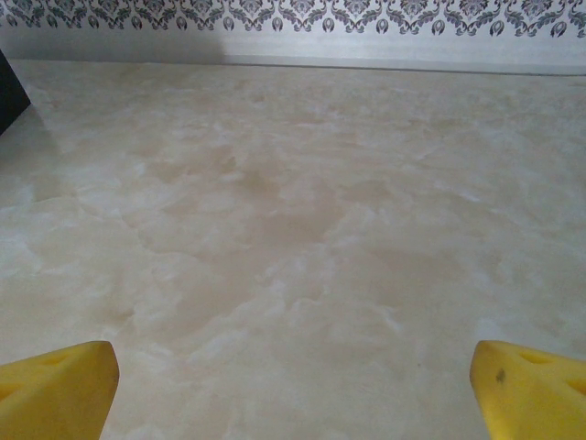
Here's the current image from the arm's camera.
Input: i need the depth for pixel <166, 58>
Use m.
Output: 0.467 m
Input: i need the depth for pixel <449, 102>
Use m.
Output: 0.355 m
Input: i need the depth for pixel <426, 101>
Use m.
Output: 0.358 m
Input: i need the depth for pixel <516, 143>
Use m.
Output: 0.301 m
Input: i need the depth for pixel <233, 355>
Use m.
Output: 0.180 m
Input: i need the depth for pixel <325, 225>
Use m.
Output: 0.242 m
